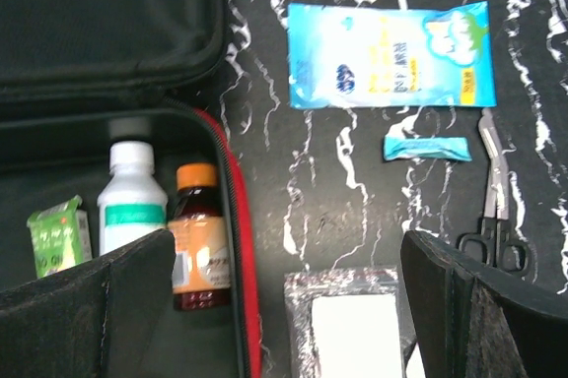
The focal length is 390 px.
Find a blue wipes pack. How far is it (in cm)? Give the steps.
Position in the image: (391, 55)
Opposite edges: (288, 57), (490, 55)
Size in pixels = sqrt((490 - 288)^2 + (57 - 55)^2) = 202 px
Real size: about 17.8 cm
Distance from the camera = focal length * real size / size in pixels = 390 * 17.8 / 202 = 34.4 cm
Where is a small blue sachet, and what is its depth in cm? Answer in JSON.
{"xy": [426, 148], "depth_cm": 32.5}
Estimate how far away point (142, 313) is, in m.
0.12
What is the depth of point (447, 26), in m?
0.33
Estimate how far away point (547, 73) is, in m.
0.35
